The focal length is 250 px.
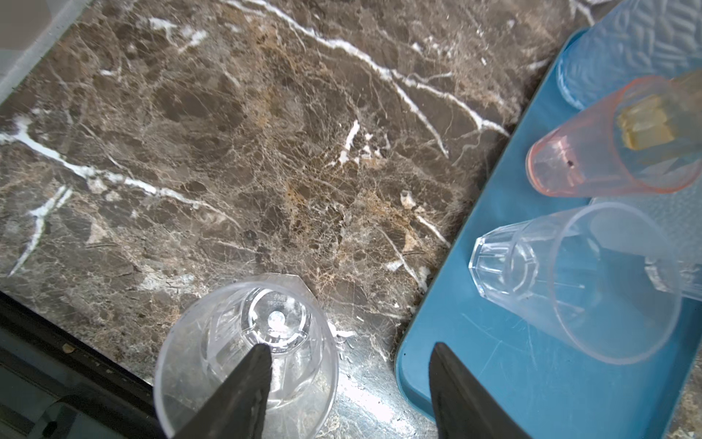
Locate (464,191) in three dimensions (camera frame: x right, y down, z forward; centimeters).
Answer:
(11.0, -2.5, 23.1)

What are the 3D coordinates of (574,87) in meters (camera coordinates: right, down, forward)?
(0.215, -0.117, 0.233)

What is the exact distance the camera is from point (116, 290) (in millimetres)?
189

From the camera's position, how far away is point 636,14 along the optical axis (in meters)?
0.180

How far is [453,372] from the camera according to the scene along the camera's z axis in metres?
0.076

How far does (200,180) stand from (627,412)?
44.5 cm

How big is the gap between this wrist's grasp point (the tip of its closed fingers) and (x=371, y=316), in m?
0.124

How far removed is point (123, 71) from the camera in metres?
0.196

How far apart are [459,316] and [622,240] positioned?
0.392ft

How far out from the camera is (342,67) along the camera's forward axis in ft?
0.725

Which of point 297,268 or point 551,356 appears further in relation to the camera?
point 551,356

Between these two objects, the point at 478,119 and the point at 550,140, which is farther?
the point at 478,119

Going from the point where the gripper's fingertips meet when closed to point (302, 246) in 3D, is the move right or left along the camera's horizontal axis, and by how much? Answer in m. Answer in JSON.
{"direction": "left", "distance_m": 0.038}

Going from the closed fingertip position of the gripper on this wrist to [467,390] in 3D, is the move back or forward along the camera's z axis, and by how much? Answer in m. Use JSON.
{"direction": "back", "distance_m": 0.025}

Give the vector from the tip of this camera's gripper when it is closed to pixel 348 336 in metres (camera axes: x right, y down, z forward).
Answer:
(0.001, 0.042, 0.116)

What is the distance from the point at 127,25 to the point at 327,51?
161 millimetres

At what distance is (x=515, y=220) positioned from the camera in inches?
9.11

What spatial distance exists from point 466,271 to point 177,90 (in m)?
0.285

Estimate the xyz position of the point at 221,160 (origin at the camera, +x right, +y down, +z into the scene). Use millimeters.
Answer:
(-105, -46, 204)

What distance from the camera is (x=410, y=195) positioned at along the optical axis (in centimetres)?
22.4

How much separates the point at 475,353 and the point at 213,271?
0.769ft

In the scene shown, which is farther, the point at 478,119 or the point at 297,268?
the point at 478,119

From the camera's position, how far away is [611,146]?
6.26 inches

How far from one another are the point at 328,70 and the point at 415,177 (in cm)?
11.9

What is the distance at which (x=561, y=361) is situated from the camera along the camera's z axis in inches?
9.08
